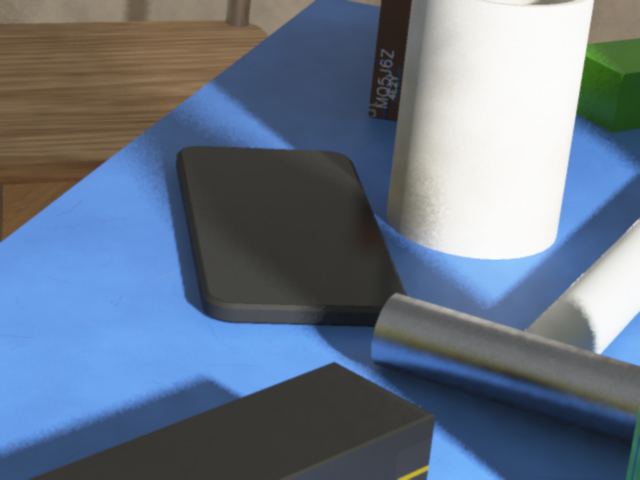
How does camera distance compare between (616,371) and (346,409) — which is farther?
(616,371)

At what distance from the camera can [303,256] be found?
75.9 cm

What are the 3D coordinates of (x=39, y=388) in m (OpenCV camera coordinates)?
(-0.094, 0.050, 0.659)

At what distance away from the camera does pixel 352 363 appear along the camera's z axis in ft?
2.290

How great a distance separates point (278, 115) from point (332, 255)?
0.177 meters

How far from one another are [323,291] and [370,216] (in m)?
0.079

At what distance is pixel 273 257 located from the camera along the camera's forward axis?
755 millimetres

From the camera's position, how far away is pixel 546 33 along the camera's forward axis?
29.91 inches

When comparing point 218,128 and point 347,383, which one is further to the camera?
point 218,128

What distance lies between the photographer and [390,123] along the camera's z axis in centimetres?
93.0

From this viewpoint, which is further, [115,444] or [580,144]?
[580,144]

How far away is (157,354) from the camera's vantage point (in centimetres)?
69.0

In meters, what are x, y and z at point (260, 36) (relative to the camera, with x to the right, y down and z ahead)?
(-0.071, -0.242, 2.343)

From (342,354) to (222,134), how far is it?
21.7cm

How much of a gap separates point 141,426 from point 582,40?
0.831 ft

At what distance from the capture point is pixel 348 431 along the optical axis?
22.51 inches

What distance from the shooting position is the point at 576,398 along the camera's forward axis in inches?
25.79
